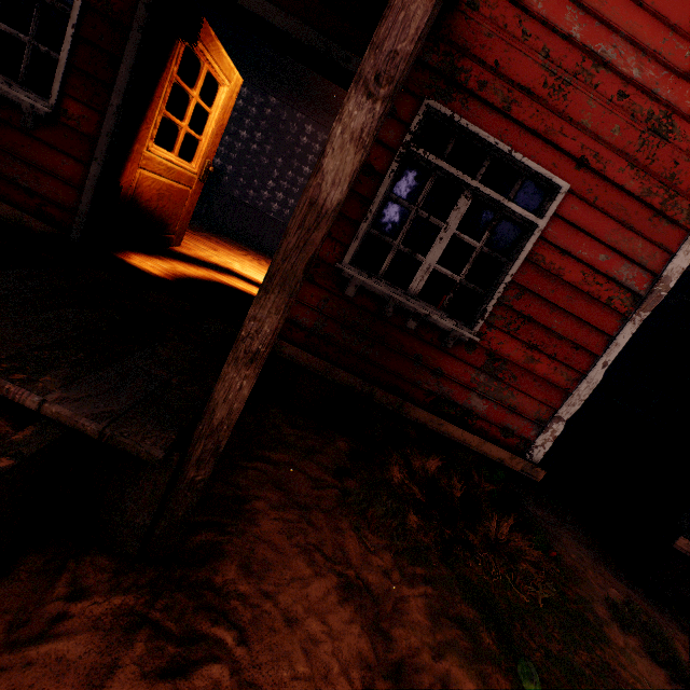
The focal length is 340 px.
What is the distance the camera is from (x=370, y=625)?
6.23 feet

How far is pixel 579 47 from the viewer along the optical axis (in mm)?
2674

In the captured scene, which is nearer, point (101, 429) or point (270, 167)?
point (101, 429)

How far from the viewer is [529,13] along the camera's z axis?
262cm

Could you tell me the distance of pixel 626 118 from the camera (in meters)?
2.79

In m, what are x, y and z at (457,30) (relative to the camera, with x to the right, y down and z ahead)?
(0.86, -2.40, 2.64)

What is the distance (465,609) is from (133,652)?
198cm

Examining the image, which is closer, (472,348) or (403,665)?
(403,665)

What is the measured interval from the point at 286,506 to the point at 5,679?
141 cm

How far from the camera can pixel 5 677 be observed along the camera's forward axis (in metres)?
1.21

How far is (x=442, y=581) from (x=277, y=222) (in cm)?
1007

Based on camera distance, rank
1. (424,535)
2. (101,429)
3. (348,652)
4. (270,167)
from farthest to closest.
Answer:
(270,167)
(424,535)
(348,652)
(101,429)

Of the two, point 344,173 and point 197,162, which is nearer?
point 344,173

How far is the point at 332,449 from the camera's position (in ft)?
10.8

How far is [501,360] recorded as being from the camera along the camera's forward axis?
3355 mm

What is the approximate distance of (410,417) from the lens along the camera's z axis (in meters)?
3.40

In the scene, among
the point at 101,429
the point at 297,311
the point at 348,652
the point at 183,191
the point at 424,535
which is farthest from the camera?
the point at 183,191

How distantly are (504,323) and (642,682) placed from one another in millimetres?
2819

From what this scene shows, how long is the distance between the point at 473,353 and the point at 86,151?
3.82m

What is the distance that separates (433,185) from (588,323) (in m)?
8.27

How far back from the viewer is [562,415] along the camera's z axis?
11.4 feet

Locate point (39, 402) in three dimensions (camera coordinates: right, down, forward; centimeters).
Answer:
(-118, 22, 133)

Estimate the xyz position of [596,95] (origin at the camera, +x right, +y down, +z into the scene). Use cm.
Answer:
(202, -200, 276)
